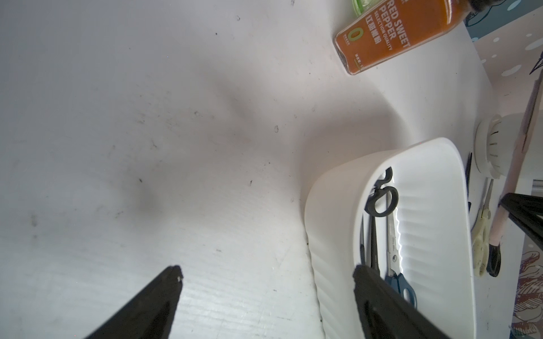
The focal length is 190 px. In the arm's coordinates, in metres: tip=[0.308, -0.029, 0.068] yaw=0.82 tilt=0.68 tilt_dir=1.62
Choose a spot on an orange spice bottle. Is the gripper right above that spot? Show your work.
Orange spice bottle: at (396, 25)
Where the gripper would land: (231, 236)
Offset right in the image ≈ 0.110 m
Offset up in the image ≈ 0.150 m
Image right, in the arm's axes = (cos(yaw), sin(yaw)) = (cos(0.82), sin(0.82)) = (0.682, 0.731)
Image up, in the arm's axes = (-sin(yaw), cos(yaw)) = (-0.731, 0.682)
Move = offset right × image right + offset up × image up = 0.110 × (0.682, 0.731) + 0.150 × (-0.731, 0.682) = (-0.035, 0.183) m
Target = tip + move = (0.308, -0.029) + (-0.035, 0.183) = (0.273, 0.154) m
Length of the move = √((-0.035)² + 0.183²) = 0.186 m
Lined up (within 0.02 m)? 0.186 ≥ 0.02, so no
